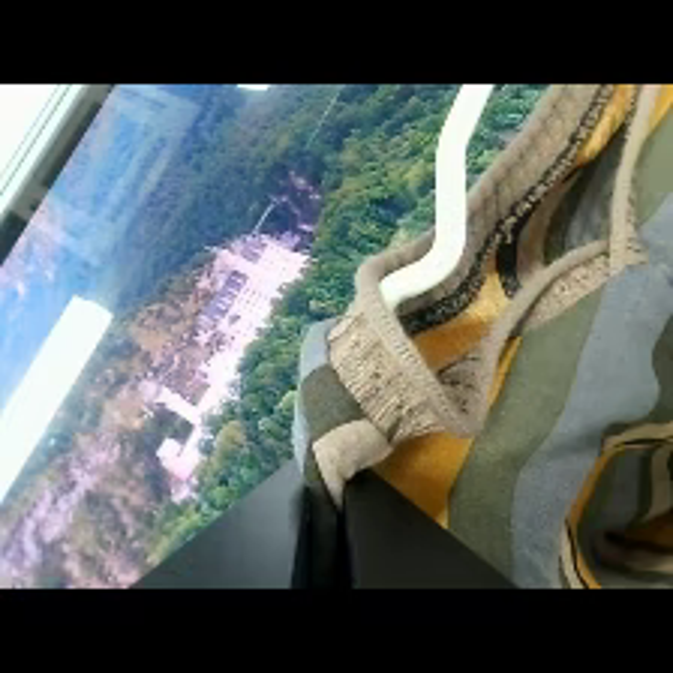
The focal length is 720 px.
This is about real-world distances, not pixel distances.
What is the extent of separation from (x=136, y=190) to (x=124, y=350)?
6.65 inches

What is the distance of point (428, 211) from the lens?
0.546m

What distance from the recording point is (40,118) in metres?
0.826

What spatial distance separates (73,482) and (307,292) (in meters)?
0.264

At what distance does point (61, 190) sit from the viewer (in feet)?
2.518

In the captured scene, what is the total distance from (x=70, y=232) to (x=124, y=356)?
173mm

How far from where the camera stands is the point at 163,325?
63.9 cm

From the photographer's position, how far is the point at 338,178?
599 millimetres

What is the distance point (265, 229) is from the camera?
0.620 m

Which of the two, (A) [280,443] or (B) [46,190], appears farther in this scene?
(B) [46,190]

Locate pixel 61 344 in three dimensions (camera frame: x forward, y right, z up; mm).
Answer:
(691, -243, 5)

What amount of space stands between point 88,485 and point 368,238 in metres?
0.315

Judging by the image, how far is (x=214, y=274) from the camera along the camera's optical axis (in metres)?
0.631

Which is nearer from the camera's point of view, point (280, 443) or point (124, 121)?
point (280, 443)

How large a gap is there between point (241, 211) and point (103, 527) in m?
0.294

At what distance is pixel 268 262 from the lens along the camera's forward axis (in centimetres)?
60.6

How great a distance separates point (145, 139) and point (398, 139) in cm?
28.5

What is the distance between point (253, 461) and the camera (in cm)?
55.1

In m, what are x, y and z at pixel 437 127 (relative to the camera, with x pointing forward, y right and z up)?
(0.566, 0.096, 0.175)

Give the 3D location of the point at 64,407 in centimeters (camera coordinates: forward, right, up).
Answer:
(66.1, -22.9, -5.3)
